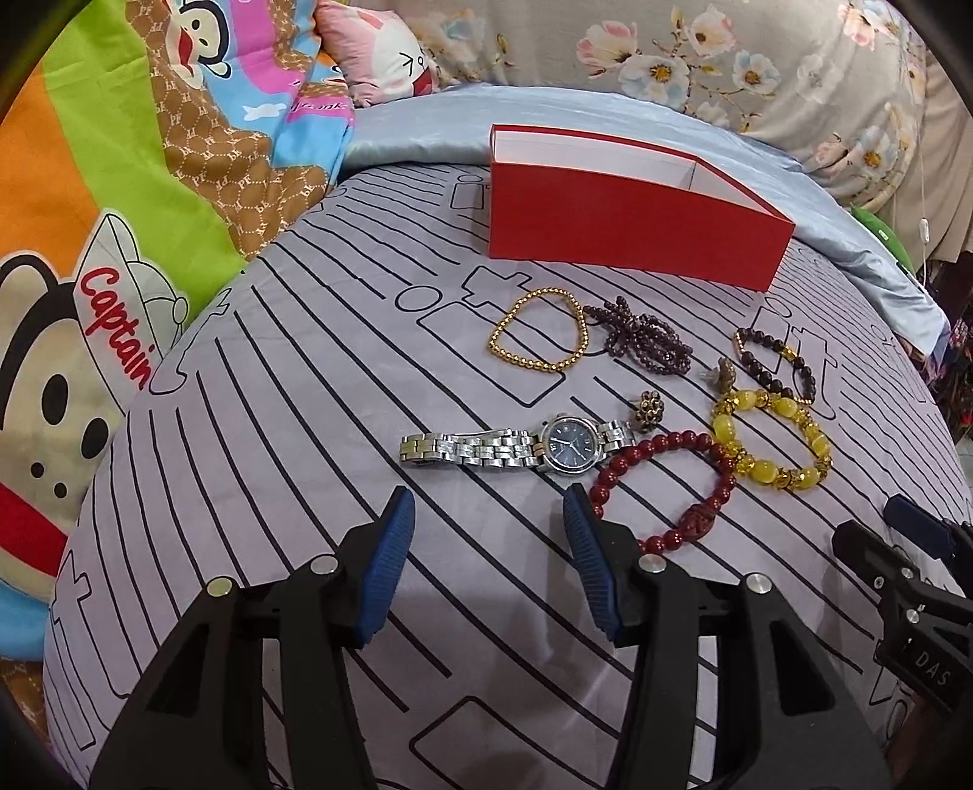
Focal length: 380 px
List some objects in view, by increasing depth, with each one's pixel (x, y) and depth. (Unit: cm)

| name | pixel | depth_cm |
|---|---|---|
| red bead bracelet | [698, 519] | 11.8 |
| yellow bead bracelet | [762, 471] | 13.0 |
| silver wristwatch | [566, 444] | 14.0 |
| black bead bracelet | [754, 368] | 17.2 |
| black bead bracelet | [651, 341] | 17.5 |
| red box | [557, 195] | 19.7 |

